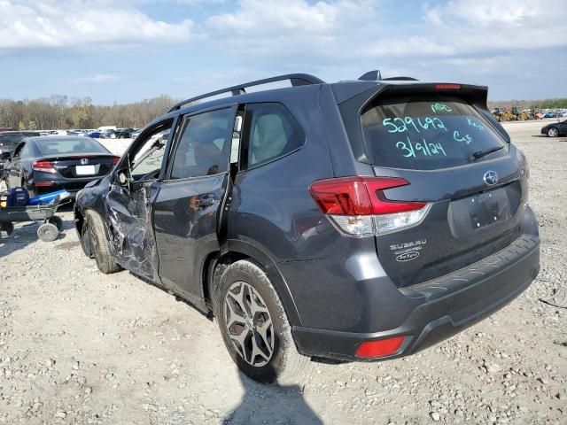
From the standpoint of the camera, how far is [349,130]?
253cm

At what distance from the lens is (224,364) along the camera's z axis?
339 centimetres

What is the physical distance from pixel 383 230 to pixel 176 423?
1.64m

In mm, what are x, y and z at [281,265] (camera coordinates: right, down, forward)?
(-12, 293, 2666)

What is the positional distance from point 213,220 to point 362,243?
115 cm

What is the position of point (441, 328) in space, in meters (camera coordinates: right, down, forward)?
(0.83, 0.60, 2.50)

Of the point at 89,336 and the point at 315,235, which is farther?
the point at 89,336

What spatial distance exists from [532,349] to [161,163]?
3.12m

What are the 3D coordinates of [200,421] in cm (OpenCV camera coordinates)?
(-48, 122, 278)

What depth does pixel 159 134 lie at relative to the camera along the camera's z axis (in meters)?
4.34

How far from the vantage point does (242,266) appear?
2953 mm

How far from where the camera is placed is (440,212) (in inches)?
99.6

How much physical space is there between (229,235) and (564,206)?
22.1ft

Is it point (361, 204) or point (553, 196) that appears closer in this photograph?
point (361, 204)

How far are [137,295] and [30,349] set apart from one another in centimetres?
122

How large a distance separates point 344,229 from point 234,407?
1.35 m

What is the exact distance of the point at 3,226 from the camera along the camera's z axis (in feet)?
23.5

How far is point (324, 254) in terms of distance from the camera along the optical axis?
2.46 metres

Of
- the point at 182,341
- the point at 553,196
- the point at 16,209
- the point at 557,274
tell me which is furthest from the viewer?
the point at 553,196

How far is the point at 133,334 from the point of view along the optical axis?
13.0ft

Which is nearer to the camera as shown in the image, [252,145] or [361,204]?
[361,204]

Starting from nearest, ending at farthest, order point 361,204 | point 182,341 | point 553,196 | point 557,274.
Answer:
1. point 361,204
2. point 182,341
3. point 557,274
4. point 553,196

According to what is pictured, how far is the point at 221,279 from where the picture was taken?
3176 mm
